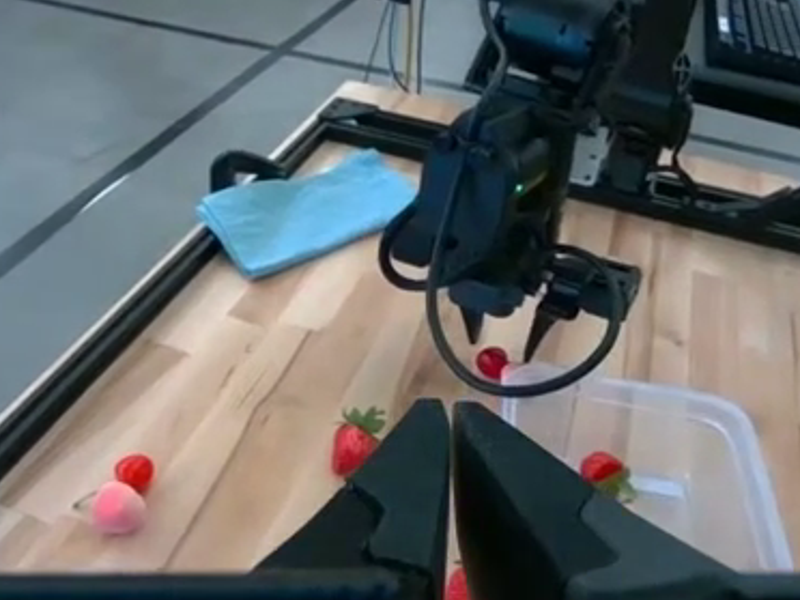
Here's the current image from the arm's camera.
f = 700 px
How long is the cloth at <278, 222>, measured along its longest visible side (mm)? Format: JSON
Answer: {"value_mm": 195}
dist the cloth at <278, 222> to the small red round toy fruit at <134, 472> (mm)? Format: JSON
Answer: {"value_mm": 296}
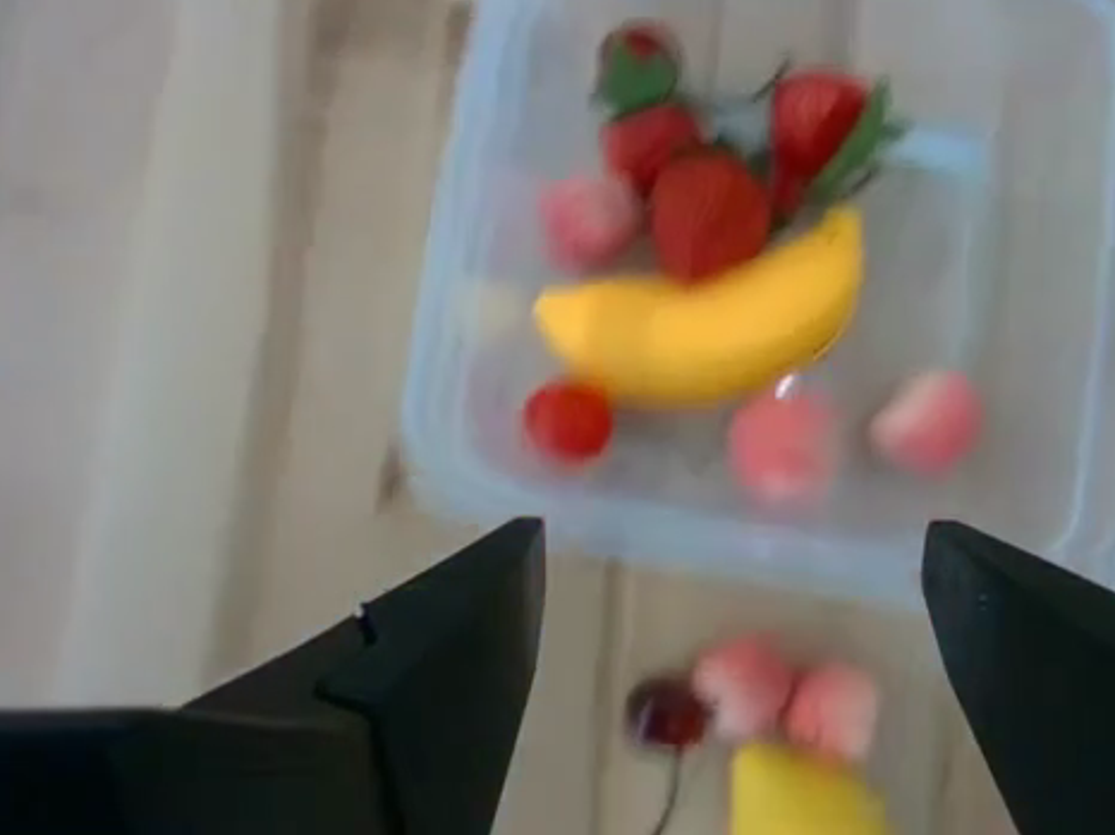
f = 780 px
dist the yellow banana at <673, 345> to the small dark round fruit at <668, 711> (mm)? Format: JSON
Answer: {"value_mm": 98}
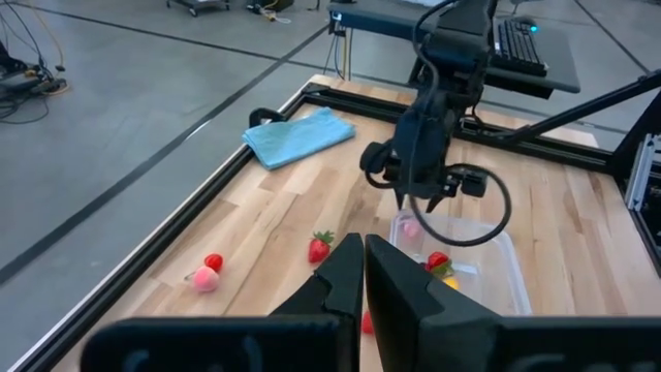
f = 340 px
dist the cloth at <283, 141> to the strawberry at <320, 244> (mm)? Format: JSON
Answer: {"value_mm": 270}
